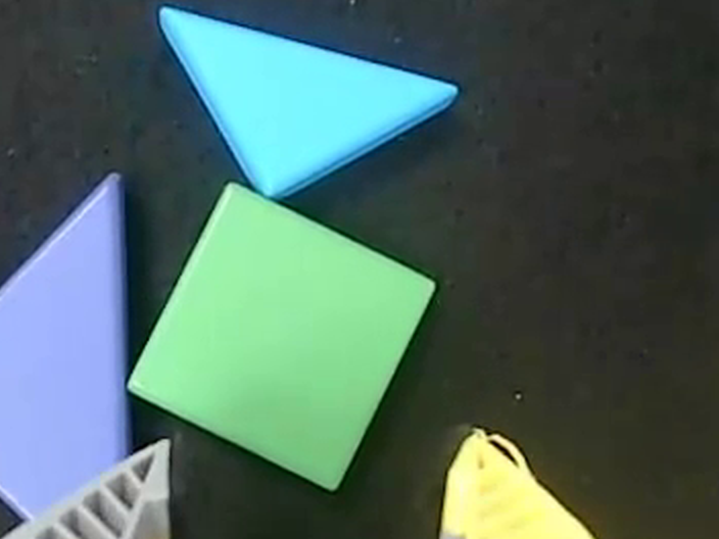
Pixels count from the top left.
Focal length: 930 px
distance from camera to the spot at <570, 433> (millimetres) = 149
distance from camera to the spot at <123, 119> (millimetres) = 146
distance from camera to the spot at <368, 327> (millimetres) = 137
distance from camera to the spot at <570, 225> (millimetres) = 153
